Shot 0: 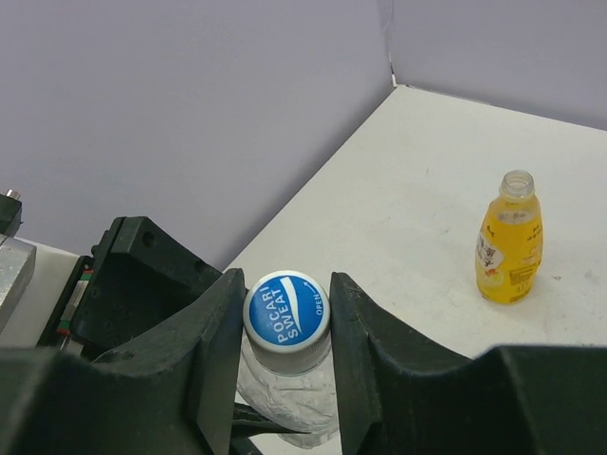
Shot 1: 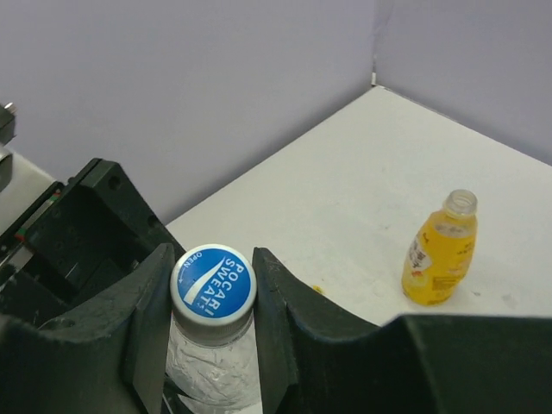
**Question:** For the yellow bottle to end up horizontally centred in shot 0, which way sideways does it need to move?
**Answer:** Left

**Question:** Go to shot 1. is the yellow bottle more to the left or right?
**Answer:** Right

